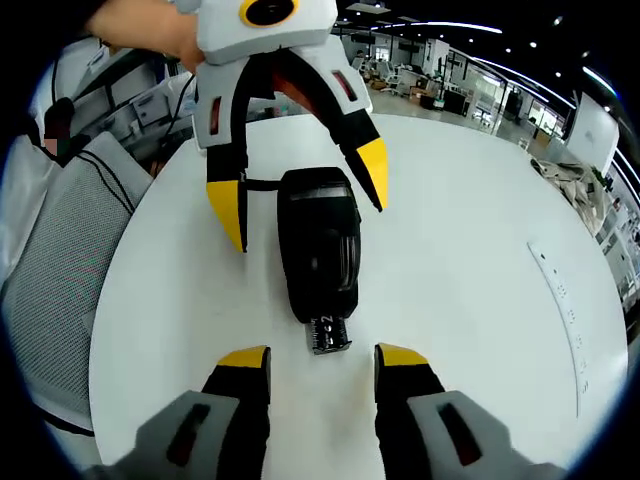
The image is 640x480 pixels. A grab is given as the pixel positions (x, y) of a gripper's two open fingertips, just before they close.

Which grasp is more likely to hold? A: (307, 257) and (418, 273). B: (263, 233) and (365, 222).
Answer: B

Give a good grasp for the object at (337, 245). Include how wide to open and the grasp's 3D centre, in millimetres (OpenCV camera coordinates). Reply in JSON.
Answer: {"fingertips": [[243, 252], [386, 231]], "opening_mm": 90, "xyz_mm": [-4, -3, 126]}

